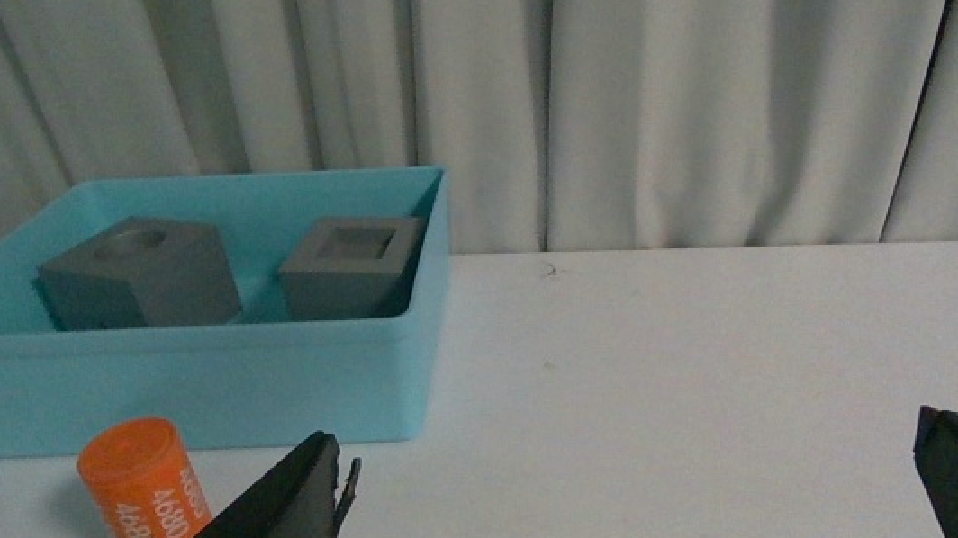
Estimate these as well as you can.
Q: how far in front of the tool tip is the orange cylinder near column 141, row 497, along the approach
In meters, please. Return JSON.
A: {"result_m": 0.175}
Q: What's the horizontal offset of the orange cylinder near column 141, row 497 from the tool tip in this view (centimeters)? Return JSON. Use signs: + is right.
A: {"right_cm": -20.8}
